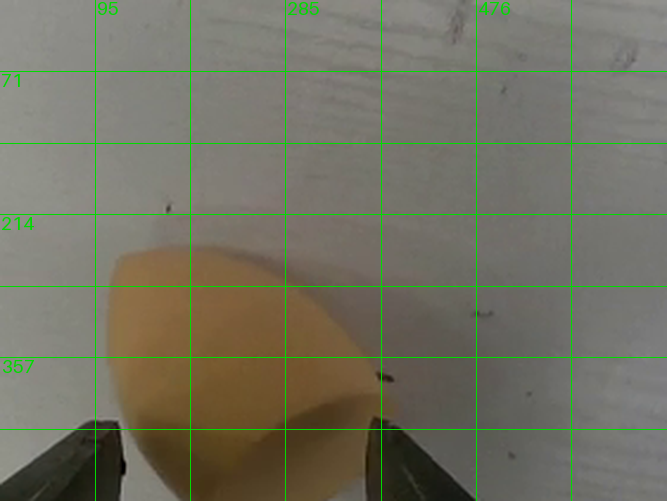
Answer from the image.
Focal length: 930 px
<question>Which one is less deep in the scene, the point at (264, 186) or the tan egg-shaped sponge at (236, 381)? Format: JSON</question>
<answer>{"answer": "tan egg-shaped sponge at (236, 381)"}</answer>
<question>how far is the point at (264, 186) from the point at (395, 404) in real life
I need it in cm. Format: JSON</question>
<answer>{"answer_cm": 4.8}</answer>
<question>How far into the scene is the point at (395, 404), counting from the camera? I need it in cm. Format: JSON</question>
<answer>{"answer_cm": 17.7}</answer>
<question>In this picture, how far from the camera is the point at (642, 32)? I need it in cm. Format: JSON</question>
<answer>{"answer_cm": 16.0}</answer>
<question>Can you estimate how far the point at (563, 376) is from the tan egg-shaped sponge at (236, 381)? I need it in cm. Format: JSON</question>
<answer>{"answer_cm": 6.3}</answer>
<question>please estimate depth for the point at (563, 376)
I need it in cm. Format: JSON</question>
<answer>{"answer_cm": 17.1}</answer>
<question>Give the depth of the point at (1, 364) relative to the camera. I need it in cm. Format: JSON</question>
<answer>{"answer_cm": 18.9}</answer>
